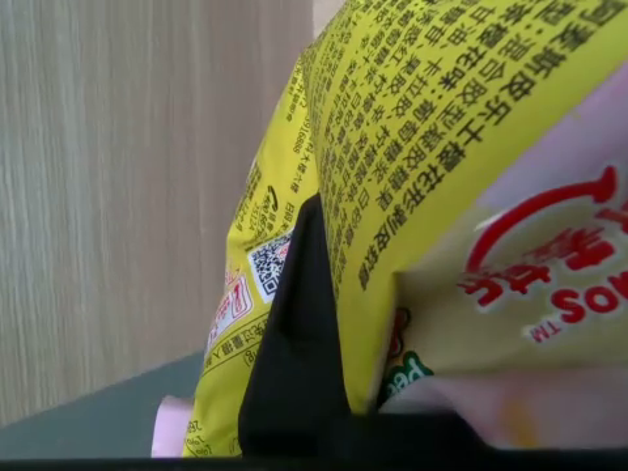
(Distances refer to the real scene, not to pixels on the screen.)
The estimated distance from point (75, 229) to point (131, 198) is 0.06 meters.
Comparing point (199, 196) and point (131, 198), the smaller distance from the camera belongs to point (131, 198).
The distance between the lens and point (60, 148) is 0.34 meters.
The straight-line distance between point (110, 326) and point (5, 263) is 0.11 meters.
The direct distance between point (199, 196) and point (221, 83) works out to 0.13 meters.
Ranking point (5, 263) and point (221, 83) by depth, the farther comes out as point (221, 83).
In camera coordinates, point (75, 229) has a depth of 0.35 meters.
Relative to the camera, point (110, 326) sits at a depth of 0.39 meters.
